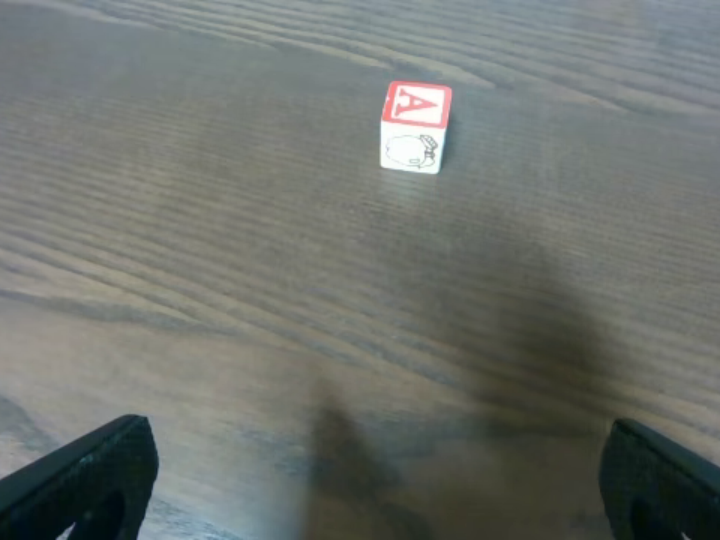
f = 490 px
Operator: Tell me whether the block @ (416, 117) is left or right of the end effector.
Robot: Right
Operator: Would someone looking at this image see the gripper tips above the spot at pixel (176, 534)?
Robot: Yes
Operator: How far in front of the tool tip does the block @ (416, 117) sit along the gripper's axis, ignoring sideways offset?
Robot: 162 millimetres
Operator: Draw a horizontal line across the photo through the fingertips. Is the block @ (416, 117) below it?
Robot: No
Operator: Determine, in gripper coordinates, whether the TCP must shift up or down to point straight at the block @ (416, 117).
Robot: Up
